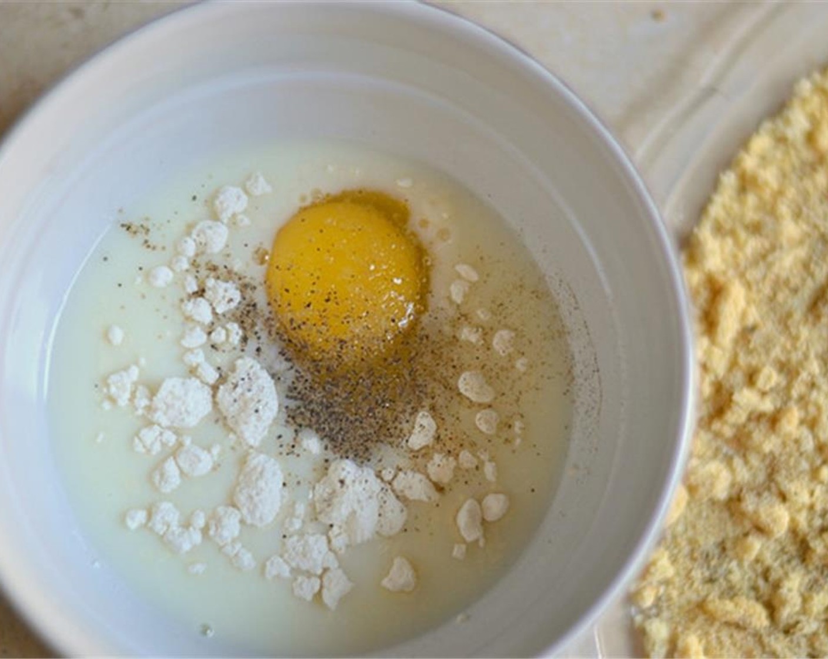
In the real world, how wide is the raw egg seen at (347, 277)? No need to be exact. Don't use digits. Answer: Four centimetres
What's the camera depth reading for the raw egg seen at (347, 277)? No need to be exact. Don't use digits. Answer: Thirty-nine centimetres
